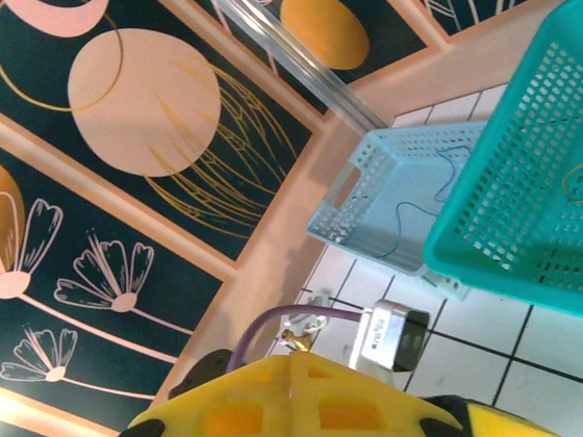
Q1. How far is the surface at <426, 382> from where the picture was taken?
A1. 45.0 centimeters

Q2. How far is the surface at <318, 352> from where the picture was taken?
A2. 61.9 centimeters

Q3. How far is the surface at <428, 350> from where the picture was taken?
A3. 47.1 centimeters

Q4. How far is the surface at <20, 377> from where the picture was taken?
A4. 61.4 centimeters

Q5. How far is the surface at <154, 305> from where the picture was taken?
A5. 70.6 centimeters

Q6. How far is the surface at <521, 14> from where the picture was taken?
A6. 52.7 centimeters

